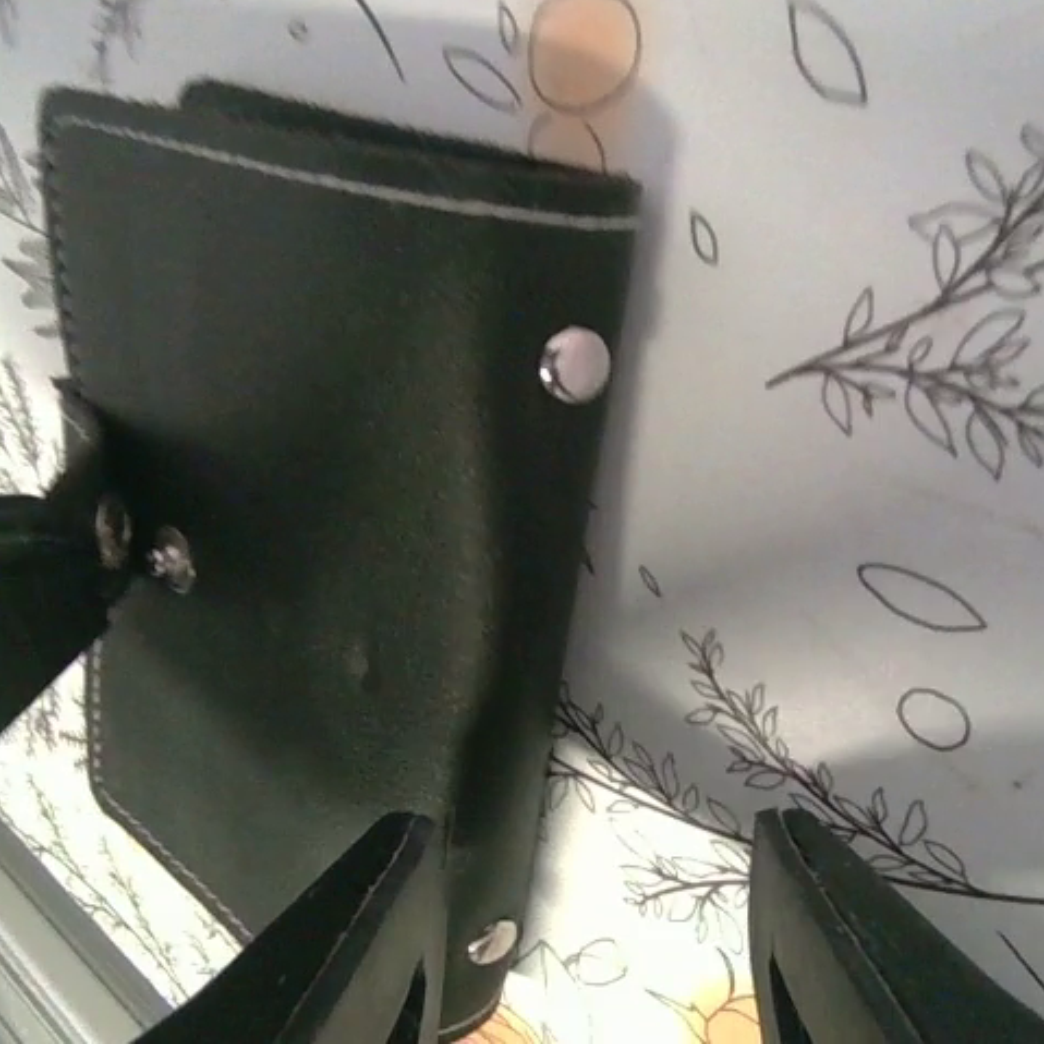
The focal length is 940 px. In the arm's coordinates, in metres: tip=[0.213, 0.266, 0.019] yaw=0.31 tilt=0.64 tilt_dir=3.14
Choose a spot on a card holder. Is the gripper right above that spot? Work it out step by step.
Card holder: pixel (325, 269)
Spot straight below the gripper: (669, 811)
Gap right in the image ≈ -0.026 m
Gap up in the image ≈ 0.059 m
Image right, in the arm's axes = (cos(yaw), sin(yaw)) = (cos(0.31), sin(0.31)) = (0.952, 0.305)
Image up, in the arm's axes = (-sin(yaw), cos(yaw)) = (-0.305, 0.952)
Move = gap right * image right + gap up * image up = -0.026 * (0.952, 0.305) + 0.059 * (-0.305, 0.952) = (-0.043, 0.048) m
Target = tip + move = (0.213, 0.266) + (-0.043, 0.048) = (0.170, 0.314) m
Distance to move = sqrt((-0.043)^2 + 0.048^2) = 0.064 m
Lined up (within 0.02 m)? 0.064 >= 0.02, so no
